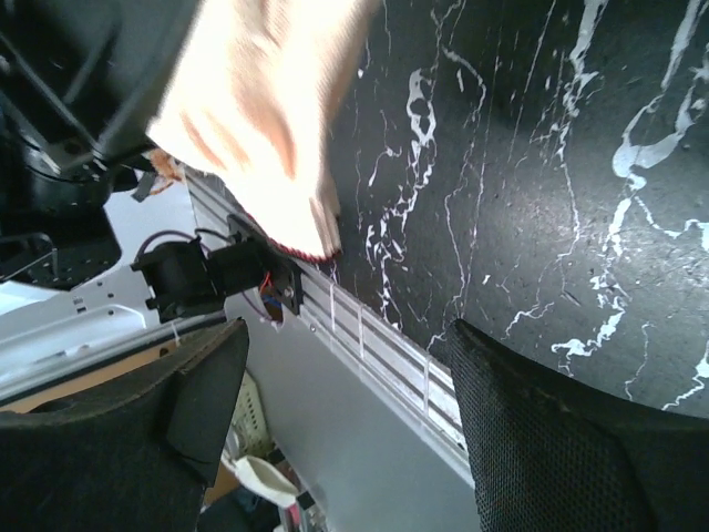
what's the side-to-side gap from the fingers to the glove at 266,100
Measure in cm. 2.9 left
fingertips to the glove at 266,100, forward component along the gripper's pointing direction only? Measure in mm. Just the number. 63
